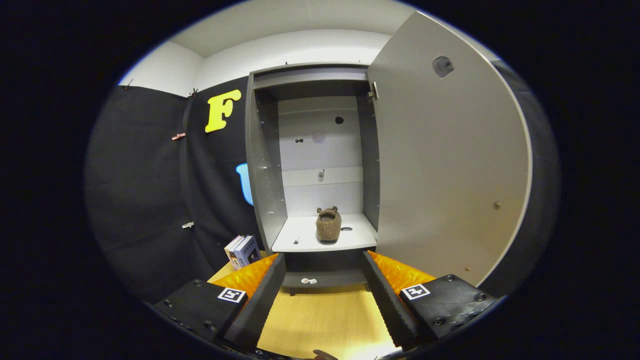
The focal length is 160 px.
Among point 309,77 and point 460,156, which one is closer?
point 460,156

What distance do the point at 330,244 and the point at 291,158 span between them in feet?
1.401

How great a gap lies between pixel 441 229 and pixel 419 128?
185 mm

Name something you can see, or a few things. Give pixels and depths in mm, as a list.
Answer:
- brown shoe (328, 225): 468 mm
- shoe cabinet (262, 164): 452 mm

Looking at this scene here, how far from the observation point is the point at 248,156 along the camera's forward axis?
0.372m

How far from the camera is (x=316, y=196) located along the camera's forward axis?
2.311 ft

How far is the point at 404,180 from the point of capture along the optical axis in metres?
0.293

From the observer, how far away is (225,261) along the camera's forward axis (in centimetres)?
85.8

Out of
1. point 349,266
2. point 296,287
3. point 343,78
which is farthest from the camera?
point 349,266

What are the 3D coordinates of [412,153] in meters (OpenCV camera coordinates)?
(0.158, -0.068, 0.254)

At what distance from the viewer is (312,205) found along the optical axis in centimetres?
71.3

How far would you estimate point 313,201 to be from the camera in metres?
0.710

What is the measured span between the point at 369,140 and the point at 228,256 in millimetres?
751

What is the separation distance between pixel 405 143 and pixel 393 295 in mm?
287

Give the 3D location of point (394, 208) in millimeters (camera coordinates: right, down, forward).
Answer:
(158, 55, 338)

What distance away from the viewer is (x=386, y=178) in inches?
14.72

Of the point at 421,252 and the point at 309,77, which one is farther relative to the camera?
the point at 309,77

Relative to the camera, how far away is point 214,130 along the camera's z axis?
29.47 inches
